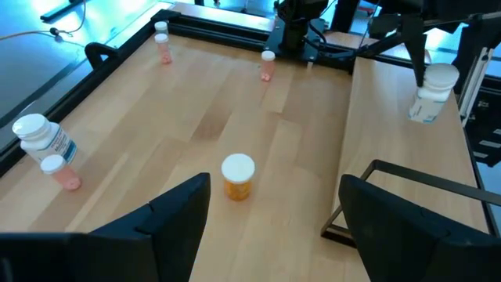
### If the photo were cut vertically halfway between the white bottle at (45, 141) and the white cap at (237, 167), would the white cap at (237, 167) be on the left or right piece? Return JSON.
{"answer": "right"}

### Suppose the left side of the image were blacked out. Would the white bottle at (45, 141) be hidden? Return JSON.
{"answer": "yes"}

